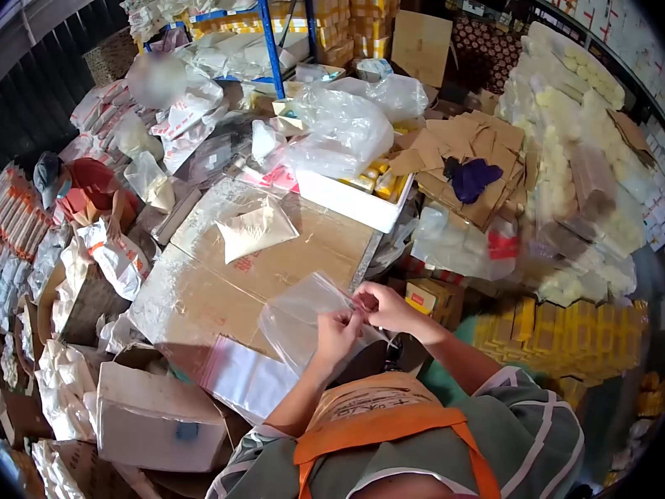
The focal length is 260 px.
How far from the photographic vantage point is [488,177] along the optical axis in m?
0.941

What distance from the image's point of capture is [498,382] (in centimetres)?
33.1

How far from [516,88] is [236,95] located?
2.000 m

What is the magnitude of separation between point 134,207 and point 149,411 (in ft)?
3.610

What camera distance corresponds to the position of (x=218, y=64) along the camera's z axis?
1.164 metres

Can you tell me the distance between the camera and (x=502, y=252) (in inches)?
38.68

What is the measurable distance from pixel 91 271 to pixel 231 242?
105.2cm

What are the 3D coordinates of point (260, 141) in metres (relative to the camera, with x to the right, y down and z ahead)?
(-0.351, -0.527, 1.133)

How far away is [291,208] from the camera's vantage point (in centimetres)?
113.8

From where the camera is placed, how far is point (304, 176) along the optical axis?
100.5cm

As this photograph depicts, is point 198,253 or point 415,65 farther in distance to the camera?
point 415,65

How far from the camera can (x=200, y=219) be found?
1118 millimetres

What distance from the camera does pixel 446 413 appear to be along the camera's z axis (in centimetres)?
23.7

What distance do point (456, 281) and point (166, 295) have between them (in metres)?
1.522

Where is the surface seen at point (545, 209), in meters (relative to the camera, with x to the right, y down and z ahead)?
(0.909, -0.153, 0.794)

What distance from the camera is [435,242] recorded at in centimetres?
105.6

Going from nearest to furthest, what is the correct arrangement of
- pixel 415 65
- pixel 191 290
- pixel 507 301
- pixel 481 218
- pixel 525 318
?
1. pixel 481 218
2. pixel 191 290
3. pixel 525 318
4. pixel 507 301
5. pixel 415 65

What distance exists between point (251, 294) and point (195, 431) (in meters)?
0.853

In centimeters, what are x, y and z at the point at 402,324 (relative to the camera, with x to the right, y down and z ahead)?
(12.4, 13.3, 42.9)

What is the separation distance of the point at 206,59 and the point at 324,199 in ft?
4.383

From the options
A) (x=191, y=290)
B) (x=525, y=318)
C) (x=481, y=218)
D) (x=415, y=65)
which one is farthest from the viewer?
(x=415, y=65)
